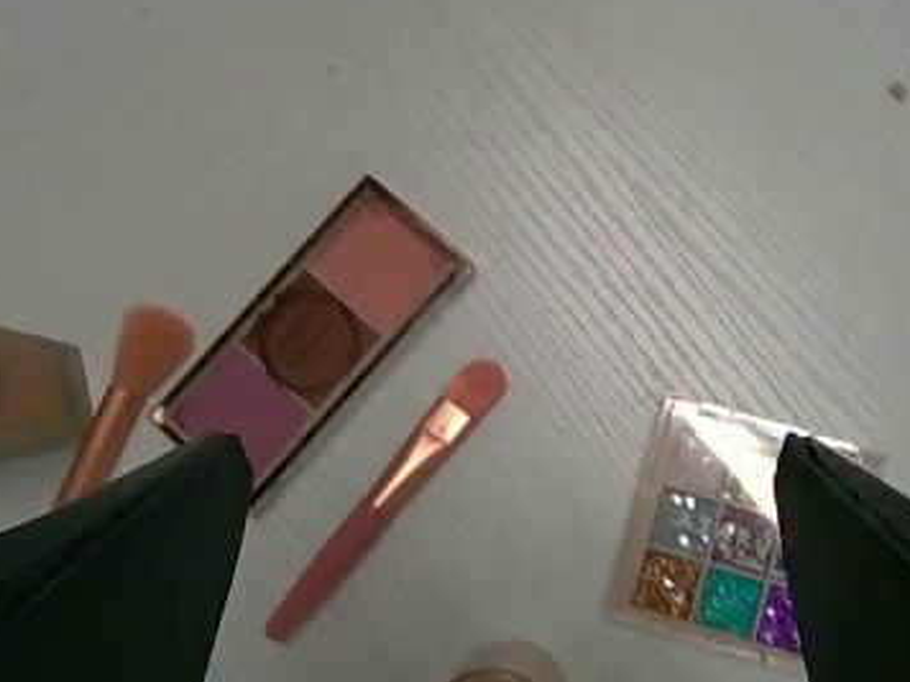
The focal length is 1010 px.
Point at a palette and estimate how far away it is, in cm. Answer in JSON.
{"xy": [374, 272], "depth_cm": 32.1}
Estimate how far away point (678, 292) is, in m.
0.320
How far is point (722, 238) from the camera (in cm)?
32.2
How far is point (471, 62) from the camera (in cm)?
33.5
